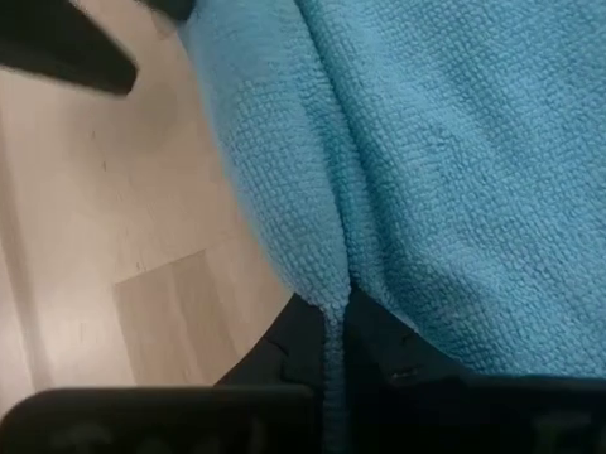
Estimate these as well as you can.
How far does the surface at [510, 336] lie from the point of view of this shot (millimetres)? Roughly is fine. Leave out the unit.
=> 99
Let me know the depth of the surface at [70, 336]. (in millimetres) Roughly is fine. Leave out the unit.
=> 128
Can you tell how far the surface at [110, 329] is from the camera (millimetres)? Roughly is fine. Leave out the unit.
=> 125
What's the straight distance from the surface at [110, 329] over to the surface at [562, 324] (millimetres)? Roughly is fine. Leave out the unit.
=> 125
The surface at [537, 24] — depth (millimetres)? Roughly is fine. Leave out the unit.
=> 110
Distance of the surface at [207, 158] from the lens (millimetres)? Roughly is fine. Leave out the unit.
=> 122
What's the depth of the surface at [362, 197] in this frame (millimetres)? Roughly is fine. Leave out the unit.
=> 109
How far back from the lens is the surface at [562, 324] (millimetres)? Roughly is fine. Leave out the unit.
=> 100
